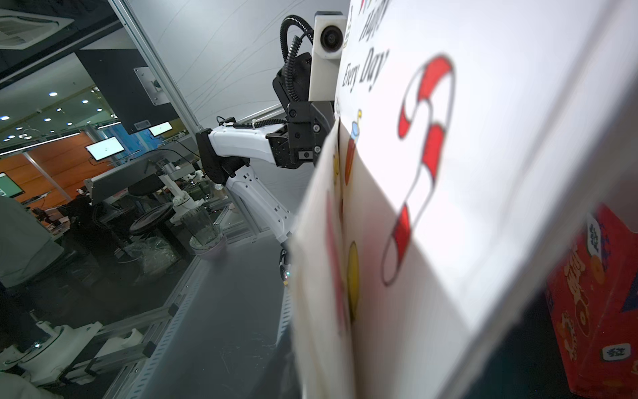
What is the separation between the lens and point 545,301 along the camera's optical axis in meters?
0.39

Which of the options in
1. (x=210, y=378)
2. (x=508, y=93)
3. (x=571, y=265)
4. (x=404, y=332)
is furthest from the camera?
(x=210, y=378)

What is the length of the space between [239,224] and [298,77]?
0.86m

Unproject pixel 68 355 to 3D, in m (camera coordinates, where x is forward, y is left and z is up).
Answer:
(0.687, 0.713, -0.413)

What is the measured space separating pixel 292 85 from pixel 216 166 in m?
0.30

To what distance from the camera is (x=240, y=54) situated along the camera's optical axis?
2.212 ft

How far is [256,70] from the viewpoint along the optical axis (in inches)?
27.25

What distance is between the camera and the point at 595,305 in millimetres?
238

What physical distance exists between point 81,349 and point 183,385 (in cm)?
46.2

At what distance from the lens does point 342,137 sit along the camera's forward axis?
114 mm

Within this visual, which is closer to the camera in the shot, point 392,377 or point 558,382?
point 392,377

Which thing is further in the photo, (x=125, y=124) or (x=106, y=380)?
(x=125, y=124)

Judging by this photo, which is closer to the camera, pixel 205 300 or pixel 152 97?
pixel 205 300

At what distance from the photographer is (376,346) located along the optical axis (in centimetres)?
6.7

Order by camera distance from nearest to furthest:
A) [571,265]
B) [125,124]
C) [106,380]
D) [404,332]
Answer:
1. [404,332]
2. [571,265]
3. [106,380]
4. [125,124]

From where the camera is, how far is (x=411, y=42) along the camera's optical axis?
0.06 meters

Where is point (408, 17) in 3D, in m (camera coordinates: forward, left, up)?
(0.064, -0.026, 0.050)

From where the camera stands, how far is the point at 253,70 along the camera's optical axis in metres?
0.69

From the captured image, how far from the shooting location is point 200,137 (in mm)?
475

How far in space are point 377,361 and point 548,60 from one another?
74 millimetres

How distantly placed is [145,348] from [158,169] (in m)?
0.57

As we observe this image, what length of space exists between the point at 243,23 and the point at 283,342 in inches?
30.76

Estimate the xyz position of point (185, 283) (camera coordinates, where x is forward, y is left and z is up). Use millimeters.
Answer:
(835, 474, -279)
